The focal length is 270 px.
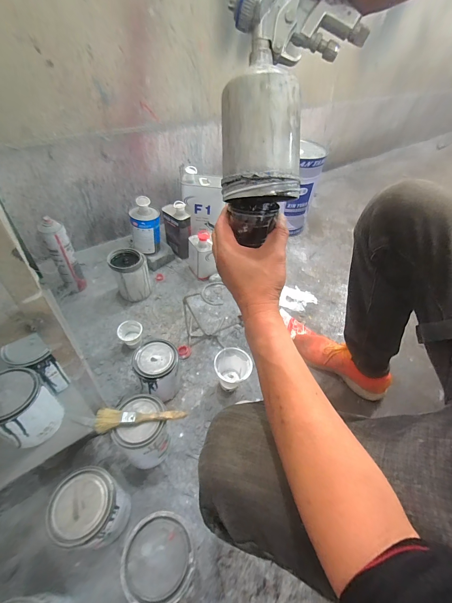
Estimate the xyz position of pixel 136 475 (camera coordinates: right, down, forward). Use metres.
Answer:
(-0.193, 0.377, 0.582)

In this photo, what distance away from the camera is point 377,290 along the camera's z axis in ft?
1.77

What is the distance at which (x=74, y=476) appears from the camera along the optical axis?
1.521ft

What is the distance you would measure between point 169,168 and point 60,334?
0.90 meters

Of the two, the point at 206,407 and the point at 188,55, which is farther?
the point at 188,55

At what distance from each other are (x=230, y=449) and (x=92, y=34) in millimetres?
1013

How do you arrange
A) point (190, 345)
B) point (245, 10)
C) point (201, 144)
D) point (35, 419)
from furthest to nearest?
point (201, 144) > point (190, 345) > point (35, 419) > point (245, 10)

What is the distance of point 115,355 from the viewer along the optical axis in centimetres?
77.8

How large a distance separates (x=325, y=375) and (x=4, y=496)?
2.560ft

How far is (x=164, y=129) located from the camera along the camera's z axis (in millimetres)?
963

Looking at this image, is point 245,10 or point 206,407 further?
point 206,407

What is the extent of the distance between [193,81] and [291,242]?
0.73 meters

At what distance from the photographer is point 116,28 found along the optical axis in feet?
2.37

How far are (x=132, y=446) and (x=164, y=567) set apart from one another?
181 millimetres

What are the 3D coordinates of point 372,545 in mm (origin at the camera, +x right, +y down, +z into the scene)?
(108, 180, 199)

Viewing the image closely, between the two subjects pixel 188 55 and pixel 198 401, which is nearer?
pixel 198 401

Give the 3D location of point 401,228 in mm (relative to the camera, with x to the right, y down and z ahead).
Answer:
(290, -121, 444)

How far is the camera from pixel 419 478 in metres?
0.27

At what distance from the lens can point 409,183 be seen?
0.44 meters

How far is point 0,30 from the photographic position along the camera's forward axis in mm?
594

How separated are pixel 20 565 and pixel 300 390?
629 mm

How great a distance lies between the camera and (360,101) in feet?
5.28

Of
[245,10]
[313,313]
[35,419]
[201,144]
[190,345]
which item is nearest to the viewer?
[245,10]
